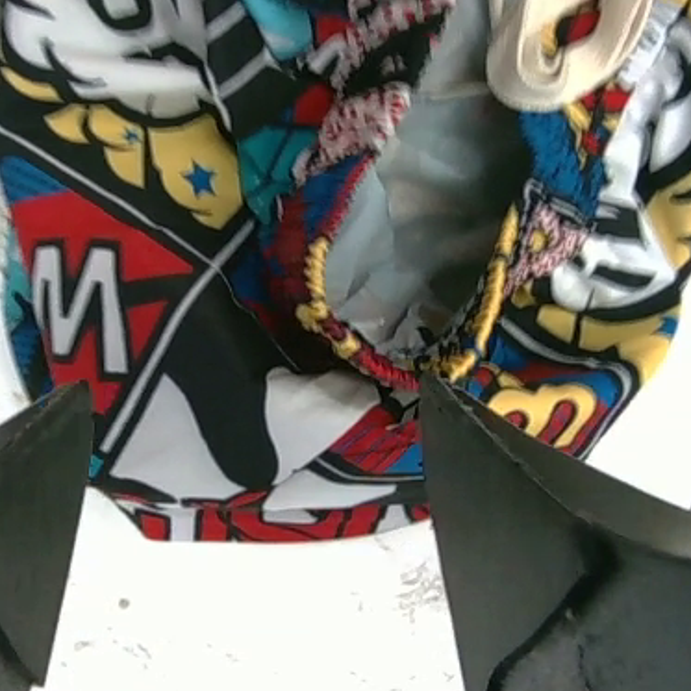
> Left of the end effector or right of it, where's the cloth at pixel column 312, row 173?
right
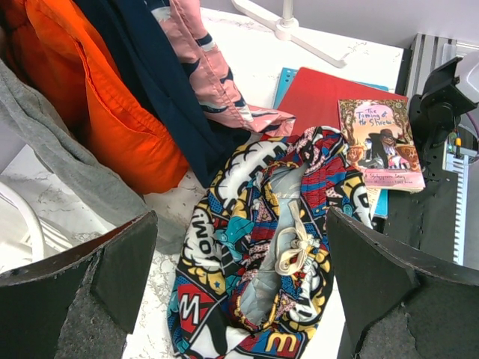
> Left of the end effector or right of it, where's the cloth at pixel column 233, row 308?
left
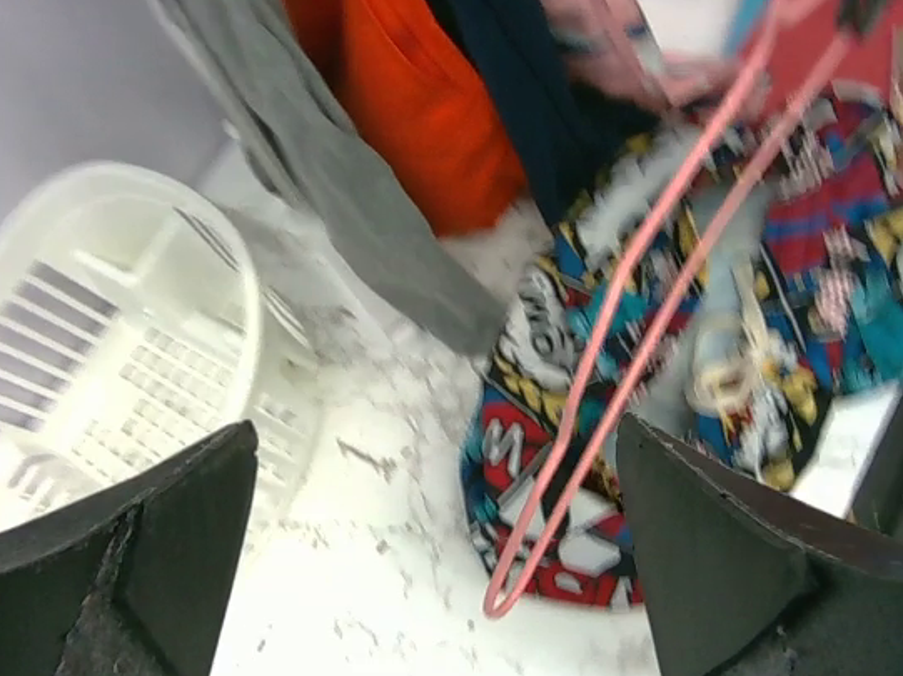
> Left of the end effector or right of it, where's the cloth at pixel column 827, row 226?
right
